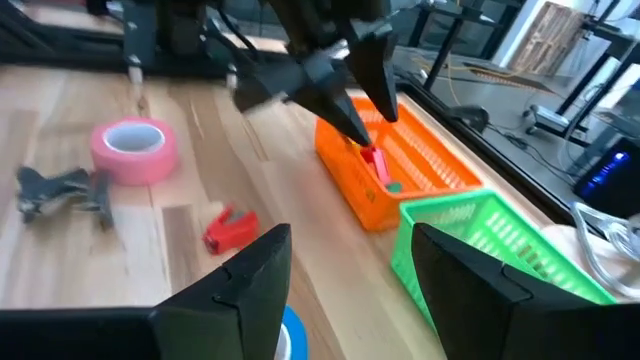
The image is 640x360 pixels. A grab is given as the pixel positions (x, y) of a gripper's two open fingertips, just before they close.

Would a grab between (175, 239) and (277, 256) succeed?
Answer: No

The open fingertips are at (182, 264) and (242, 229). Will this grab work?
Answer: No

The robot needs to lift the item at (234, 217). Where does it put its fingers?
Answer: [[203, 221], [259, 251]]

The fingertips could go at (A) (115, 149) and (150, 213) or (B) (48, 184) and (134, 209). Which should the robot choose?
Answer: B

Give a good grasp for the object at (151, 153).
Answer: [[55, 173], [148, 193]]

